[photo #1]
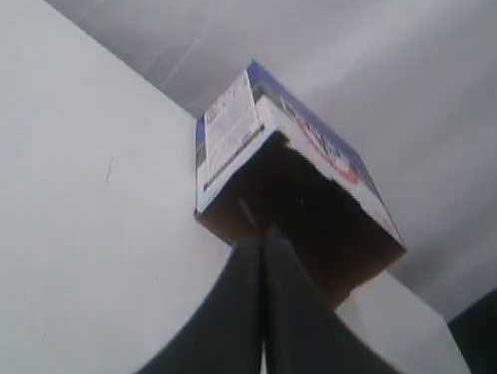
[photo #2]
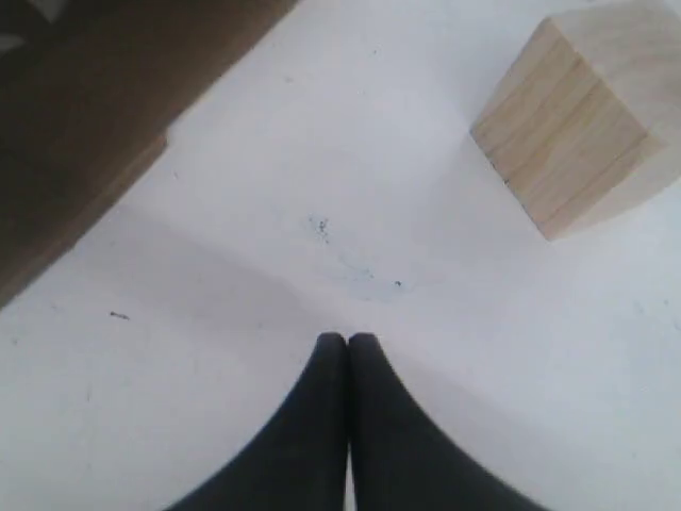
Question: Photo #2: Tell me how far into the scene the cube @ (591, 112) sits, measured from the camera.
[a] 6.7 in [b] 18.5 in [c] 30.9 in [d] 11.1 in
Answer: a

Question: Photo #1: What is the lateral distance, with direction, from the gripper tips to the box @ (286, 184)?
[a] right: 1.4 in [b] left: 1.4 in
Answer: a

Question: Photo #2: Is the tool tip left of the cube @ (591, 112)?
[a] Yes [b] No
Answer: a

